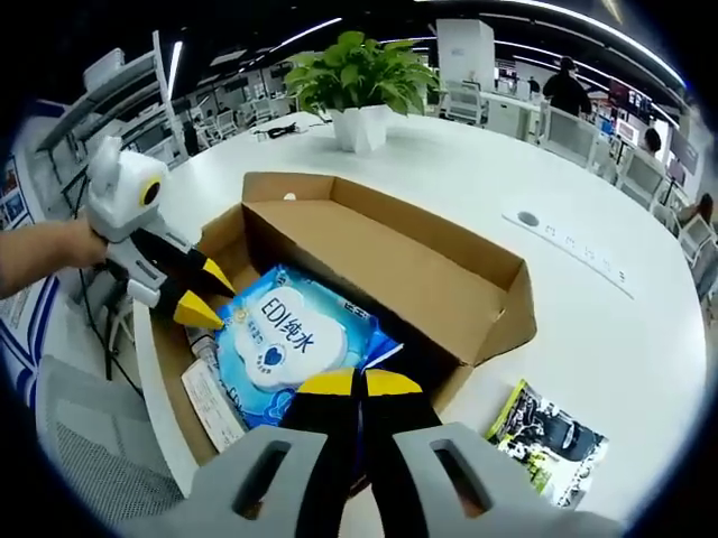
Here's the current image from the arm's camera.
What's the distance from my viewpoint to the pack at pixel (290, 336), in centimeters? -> approx. 16 centimeters
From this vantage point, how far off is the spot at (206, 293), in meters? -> approx. 0.23 meters
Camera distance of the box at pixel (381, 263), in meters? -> approx. 0.20 meters
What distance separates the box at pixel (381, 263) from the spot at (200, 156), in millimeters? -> approx. 1450 millimeters
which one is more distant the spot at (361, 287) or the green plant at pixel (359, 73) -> the green plant at pixel (359, 73)
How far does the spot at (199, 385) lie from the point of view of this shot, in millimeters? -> approx. 132 millimeters
